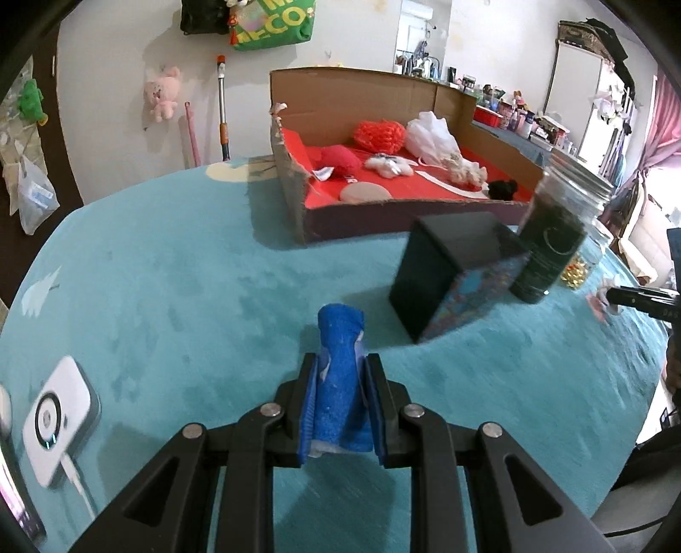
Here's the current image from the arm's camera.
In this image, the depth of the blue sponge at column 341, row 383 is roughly 11 centimetres.
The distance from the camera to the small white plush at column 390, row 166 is 29 centimetres.
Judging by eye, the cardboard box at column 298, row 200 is 18 centimetres from the camera.
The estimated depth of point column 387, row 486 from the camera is 10 centimetres.
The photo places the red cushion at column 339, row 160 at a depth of 27 centimetres.
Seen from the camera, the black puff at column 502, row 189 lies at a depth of 29 centimetres.
